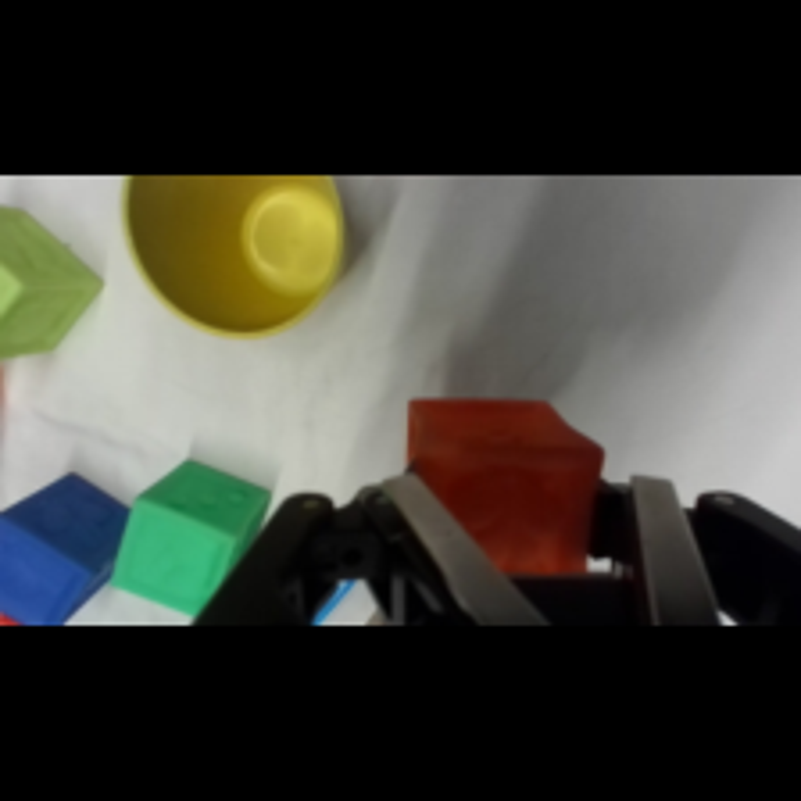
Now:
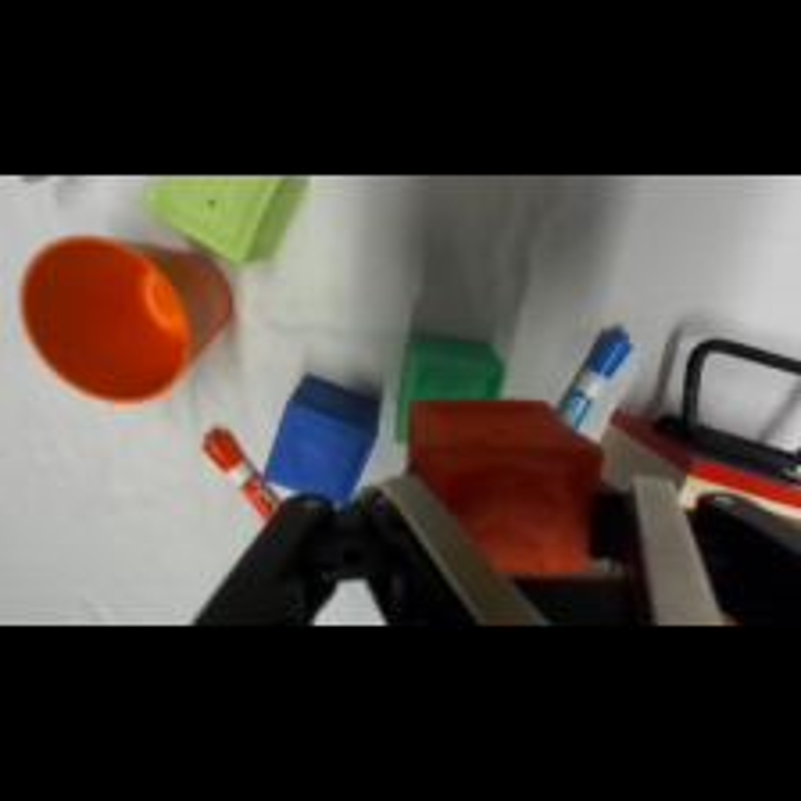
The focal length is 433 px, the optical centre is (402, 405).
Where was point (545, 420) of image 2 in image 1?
on the gripper
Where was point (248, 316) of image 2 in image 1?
[17, 401]
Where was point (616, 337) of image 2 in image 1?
hidden
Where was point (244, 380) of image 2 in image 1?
[3, 463]
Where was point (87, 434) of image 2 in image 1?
out of view
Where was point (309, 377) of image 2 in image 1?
[74, 476]
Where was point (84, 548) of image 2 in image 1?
out of view
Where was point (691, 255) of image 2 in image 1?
hidden
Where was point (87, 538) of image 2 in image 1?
out of view
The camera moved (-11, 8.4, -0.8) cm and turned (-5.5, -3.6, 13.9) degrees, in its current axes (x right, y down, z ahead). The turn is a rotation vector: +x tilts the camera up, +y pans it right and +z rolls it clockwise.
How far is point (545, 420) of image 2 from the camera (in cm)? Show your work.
Same point in image 1: it moves with the camera, so can't triangulate
Depth ~ 14.7 cm
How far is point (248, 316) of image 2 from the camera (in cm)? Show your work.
Same point in image 1: (17, 401)
Lens distortion: small
Corrected for the turn = (17, 401) rotated by (5.5, 3.6, -13.9) degrees = (69, 446)
Parallax in x = 69 - 248 = -179 px
Pixels from centre = 69 - 402 = -333 px
Depth = (focal length * move right - pixels from centre * move ahead) / parallax = (433 * (-11) - (-333) * (-0.8)) / (-179) = (-4763 - 266.4) / (-179) = -5029.4 / (-179) = 28.1 cm
